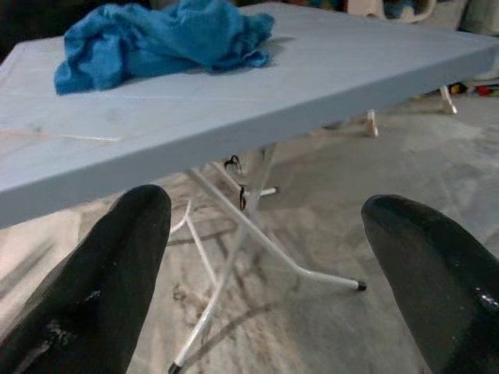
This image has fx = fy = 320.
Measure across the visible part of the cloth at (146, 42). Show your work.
Actual span ≈ 32.0 cm
Edge pixels: (66, 51), (272, 28)
Span in pixels = sqrt((272 - 66)^2 + (51 - 28)^2) = 207 px
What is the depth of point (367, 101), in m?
0.389
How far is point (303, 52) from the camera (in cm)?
47.3
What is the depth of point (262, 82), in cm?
39.5
